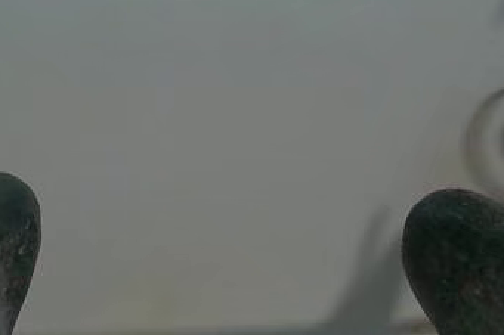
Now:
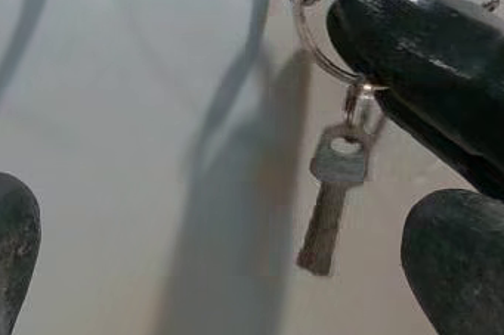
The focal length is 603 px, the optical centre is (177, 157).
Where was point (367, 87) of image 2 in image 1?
moved
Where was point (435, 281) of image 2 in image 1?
on the gripper
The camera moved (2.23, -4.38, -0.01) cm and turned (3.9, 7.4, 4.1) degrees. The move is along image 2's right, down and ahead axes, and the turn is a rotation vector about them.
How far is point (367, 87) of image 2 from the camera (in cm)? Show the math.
Same point in image 1: it moved, so can't triangulate
Depth ≈ 15.3 cm
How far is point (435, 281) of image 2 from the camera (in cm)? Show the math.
Same point in image 1: it moves with the camera, so can't triangulate
Depth ≈ 9.3 cm
